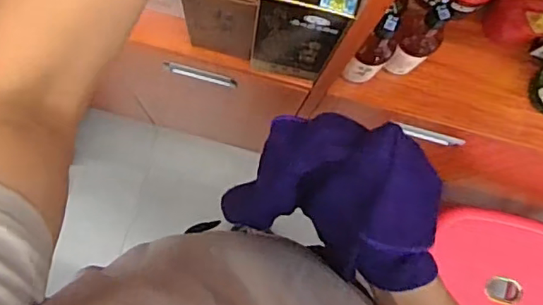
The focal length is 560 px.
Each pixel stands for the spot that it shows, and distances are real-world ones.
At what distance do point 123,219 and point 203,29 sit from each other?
96.6cm

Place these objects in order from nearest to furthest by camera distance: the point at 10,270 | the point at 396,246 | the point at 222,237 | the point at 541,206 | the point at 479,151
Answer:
1. the point at 10,270
2. the point at 396,246
3. the point at 222,237
4. the point at 479,151
5. the point at 541,206

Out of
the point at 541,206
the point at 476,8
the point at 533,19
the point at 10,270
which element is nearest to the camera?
the point at 10,270

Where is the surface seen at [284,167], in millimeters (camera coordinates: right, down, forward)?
(9, 13, 459)

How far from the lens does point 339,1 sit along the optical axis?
1.710 feet

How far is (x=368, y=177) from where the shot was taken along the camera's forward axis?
40.7 centimetres

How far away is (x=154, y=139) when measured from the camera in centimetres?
146.7

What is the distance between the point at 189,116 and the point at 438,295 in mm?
1058

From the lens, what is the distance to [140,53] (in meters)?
1.37

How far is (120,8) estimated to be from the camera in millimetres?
338

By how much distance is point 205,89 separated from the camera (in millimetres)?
1403

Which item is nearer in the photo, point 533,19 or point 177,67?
point 533,19

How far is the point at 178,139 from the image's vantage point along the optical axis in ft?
4.83

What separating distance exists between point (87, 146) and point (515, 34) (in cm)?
105.7

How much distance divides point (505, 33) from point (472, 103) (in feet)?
0.31

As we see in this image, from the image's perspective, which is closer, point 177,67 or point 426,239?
point 426,239

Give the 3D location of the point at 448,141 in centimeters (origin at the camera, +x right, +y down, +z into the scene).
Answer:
(25.7, -1.4, 86.2)

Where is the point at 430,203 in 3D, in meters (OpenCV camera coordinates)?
(0.115, 0.038, 0.424)

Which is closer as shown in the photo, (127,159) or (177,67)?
(177,67)

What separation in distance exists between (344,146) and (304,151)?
0.04 meters

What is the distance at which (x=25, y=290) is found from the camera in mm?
261

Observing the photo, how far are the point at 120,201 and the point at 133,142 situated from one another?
0.17 meters

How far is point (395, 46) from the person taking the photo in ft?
2.27
